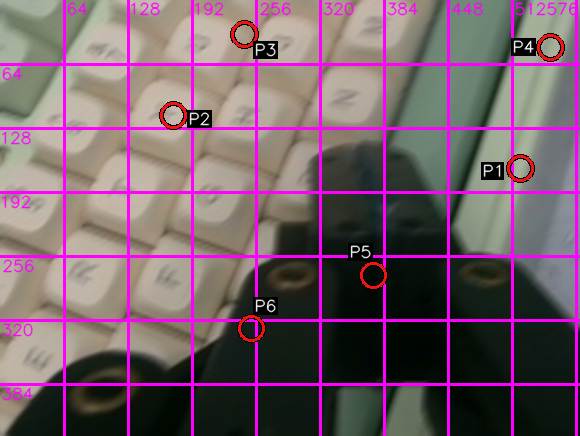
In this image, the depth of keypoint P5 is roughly 0.08 m.
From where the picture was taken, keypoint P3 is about 0.13 m away.
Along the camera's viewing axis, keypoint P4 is 0.12 m out.
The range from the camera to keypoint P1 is 0.11 m.
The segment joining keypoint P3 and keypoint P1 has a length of 0.07 m.
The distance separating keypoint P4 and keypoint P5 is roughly 0.07 m.
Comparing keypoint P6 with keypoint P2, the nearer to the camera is keypoint P6.
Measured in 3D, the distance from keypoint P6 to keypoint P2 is 0.07 m.
